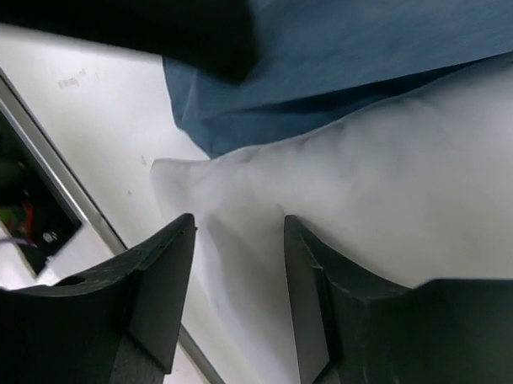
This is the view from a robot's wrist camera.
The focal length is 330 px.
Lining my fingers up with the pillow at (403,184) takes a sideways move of 6.4 cm right.
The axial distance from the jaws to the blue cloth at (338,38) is 2.2 cm.
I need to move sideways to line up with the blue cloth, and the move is 3.4 cm right.
